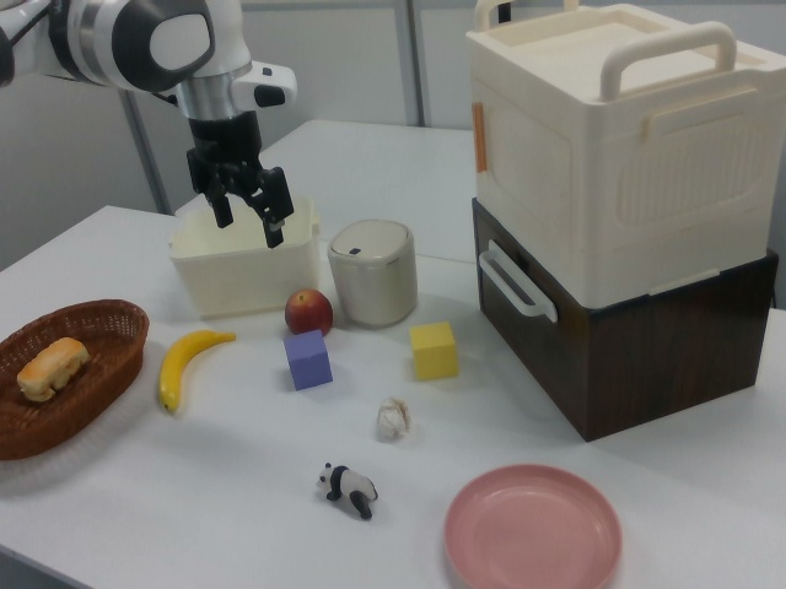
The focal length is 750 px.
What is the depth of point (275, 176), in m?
0.839
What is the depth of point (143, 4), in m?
0.669
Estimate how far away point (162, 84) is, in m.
0.707
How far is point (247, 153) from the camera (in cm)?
83.7
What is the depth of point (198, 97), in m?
0.782
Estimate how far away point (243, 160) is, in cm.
83.7
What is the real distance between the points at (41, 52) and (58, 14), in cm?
4.4
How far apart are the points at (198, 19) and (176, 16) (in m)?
0.028
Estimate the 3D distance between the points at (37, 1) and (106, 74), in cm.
10.2
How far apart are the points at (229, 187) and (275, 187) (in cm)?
7.5
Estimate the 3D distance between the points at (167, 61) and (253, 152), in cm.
16.9
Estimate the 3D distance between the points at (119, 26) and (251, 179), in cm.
23.2
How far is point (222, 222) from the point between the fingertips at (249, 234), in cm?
4.4
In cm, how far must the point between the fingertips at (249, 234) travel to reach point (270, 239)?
5.2
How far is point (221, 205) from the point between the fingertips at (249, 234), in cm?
5.3
